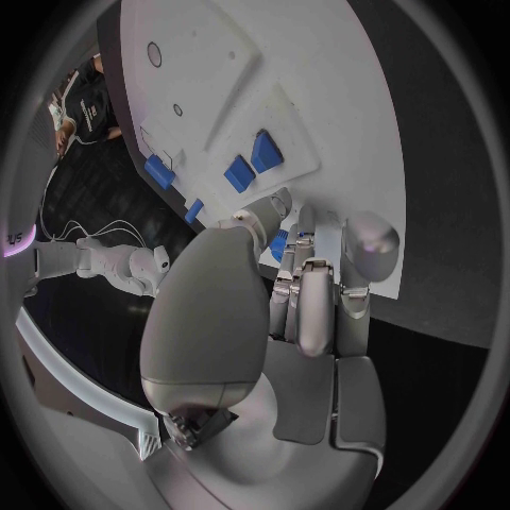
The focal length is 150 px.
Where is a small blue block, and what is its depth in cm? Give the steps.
Pixel: (266, 154)
Edges: (256, 139), (271, 167)
Size in pixels = sqrt((271 - 256)**2 + (167 - 139)**2) = 32 px
True size ~ 1.9 cm
Depth = focal length * true size / size in pixels = 150 * 1.9 / 32 = 8.9 cm
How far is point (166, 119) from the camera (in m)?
0.123
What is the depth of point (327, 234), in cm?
13.7
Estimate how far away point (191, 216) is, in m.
0.235
